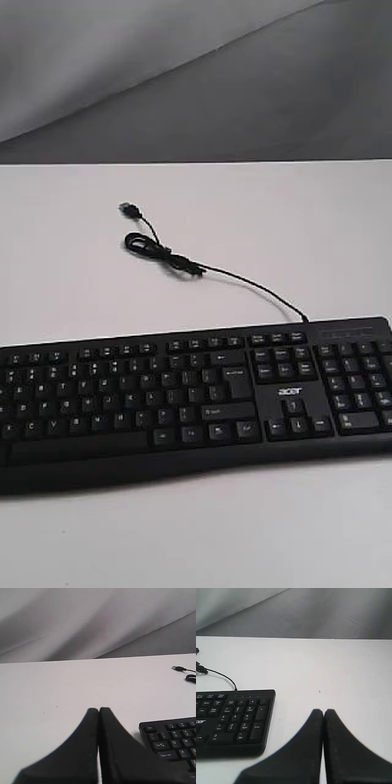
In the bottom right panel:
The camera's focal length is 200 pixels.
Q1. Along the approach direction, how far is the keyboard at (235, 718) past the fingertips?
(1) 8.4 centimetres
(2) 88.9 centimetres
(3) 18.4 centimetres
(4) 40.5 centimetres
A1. 3

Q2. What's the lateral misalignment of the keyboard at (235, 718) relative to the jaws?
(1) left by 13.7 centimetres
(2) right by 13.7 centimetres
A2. 1

